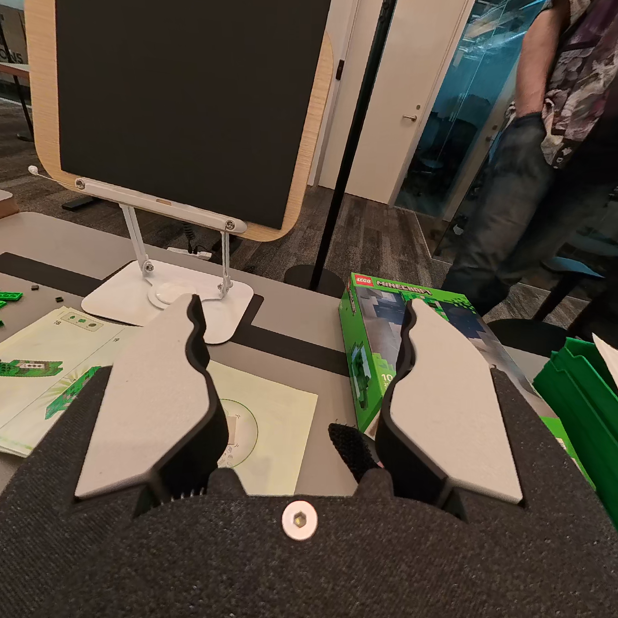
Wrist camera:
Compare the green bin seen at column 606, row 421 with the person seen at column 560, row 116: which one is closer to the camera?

The green bin

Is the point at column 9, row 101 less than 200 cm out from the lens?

No

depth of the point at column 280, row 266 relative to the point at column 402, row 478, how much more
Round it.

190 cm

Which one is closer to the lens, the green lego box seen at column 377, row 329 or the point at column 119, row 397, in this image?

The point at column 119, row 397

